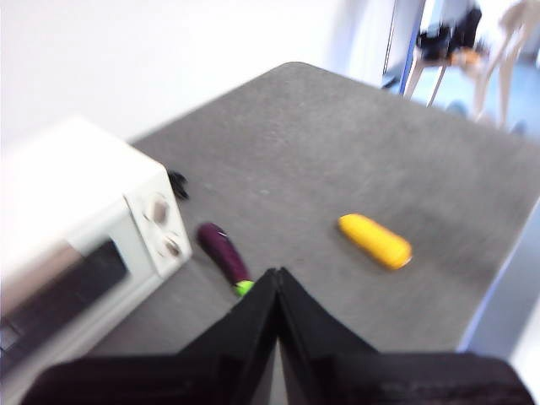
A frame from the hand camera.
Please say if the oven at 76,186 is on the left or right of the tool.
Left!
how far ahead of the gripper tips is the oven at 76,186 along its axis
33.7 cm.
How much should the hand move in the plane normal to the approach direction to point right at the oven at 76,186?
Left: 24.2 cm / down: 7.2 cm.
